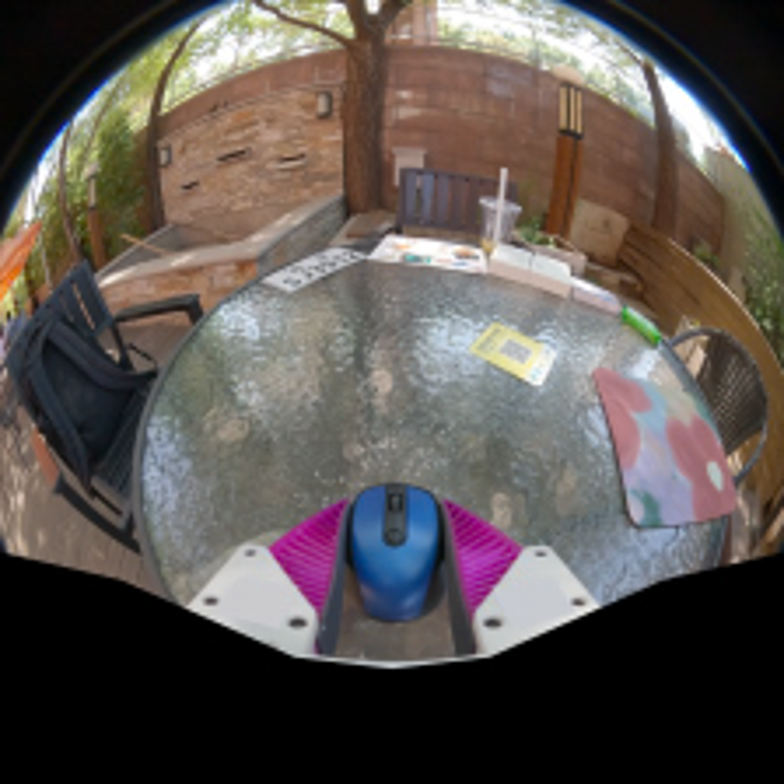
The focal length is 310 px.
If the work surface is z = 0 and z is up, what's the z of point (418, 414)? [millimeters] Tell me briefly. Its height is 0 millimetres.
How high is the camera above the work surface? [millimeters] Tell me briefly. It's 200 millimetres up.
